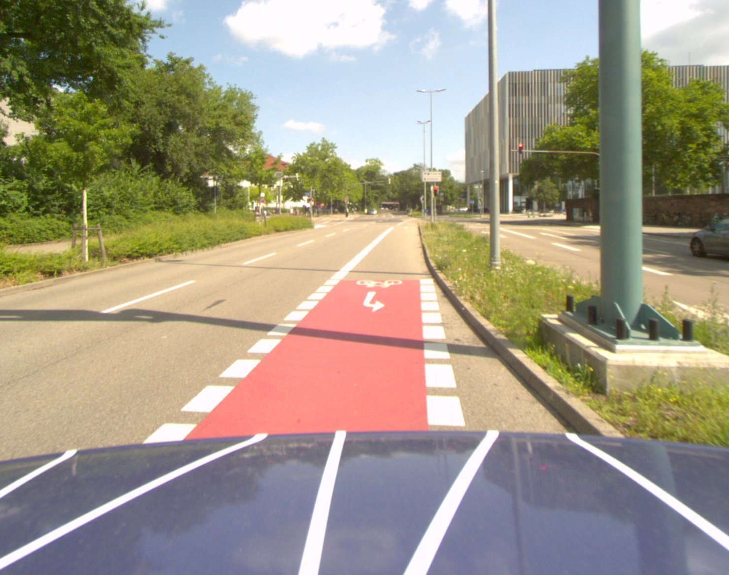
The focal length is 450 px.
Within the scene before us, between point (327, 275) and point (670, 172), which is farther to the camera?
point (670, 172)

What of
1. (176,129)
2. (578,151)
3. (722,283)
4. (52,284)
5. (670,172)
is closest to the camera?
(52,284)

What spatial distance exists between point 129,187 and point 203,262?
40.0 feet

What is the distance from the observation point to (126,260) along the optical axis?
12982 mm

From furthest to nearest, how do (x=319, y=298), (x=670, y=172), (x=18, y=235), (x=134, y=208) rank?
(x=670, y=172) > (x=134, y=208) > (x=18, y=235) > (x=319, y=298)

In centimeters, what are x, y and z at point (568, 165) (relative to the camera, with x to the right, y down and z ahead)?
(1771, -1084, 3920)

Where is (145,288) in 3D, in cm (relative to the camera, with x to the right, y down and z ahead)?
(-488, 0, 980)

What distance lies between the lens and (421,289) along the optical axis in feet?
29.5

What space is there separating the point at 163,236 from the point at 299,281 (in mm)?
6766

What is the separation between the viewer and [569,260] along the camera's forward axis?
14162 millimetres

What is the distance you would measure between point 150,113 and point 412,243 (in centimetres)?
1827

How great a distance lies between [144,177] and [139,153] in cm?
338

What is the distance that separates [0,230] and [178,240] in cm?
625

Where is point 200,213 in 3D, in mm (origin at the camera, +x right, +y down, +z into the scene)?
(-11228, -4992, 29554)

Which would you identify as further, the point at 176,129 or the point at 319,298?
the point at 176,129

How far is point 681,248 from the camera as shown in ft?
65.0

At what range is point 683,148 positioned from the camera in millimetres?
40828

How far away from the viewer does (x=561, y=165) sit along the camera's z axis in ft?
126

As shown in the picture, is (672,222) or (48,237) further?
(672,222)

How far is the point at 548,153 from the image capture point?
1612 inches

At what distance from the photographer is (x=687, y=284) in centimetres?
1062

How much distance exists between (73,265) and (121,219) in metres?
12.1

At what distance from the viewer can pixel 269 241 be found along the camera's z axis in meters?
21.8
